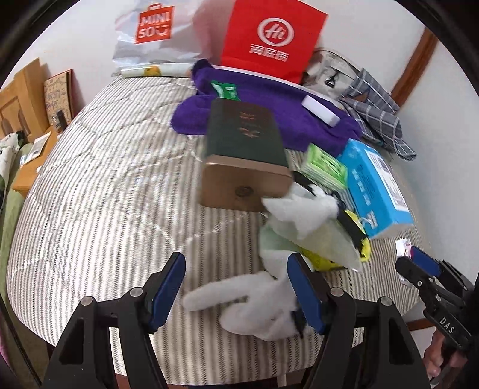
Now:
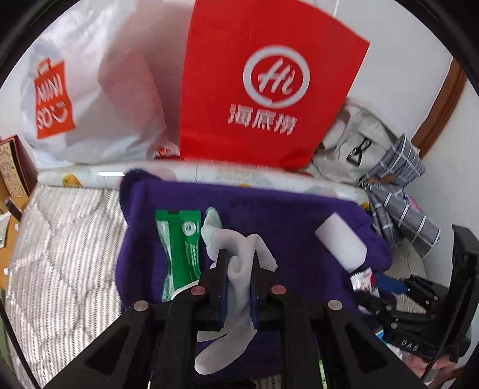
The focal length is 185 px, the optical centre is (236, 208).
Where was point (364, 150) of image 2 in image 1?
[337, 80]
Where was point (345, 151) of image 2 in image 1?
[323, 78]
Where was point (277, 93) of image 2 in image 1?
[276, 39]
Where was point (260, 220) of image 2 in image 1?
[268, 94]
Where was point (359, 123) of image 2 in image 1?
[330, 61]
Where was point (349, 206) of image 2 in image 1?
[326, 102]
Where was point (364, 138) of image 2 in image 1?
[335, 71]
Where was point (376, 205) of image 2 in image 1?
[348, 108]
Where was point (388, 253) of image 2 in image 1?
[358, 127]
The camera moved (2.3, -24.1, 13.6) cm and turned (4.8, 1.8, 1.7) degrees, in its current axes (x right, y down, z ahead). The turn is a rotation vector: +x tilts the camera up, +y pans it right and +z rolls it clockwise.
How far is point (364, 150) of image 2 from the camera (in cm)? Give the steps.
In image 1: (337, 80)
Lens distortion: too large to triangulate
Depth ~ 27.9 cm
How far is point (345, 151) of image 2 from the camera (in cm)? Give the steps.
In image 1: (323, 78)
Lens distortion: too large to triangulate
Depth ~ 29.2 cm
